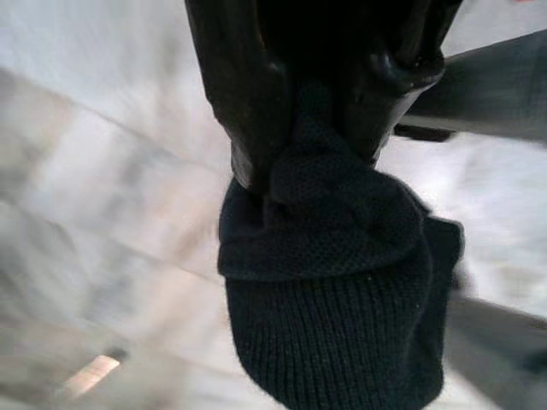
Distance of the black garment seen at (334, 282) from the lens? 5.8 cm.
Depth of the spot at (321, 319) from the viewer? 5.9 cm.
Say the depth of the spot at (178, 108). 76.4 cm.
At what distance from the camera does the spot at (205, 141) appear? 80.3 cm.
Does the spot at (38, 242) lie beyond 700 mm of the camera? Yes.
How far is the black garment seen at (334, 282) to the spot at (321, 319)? 0.7 cm.
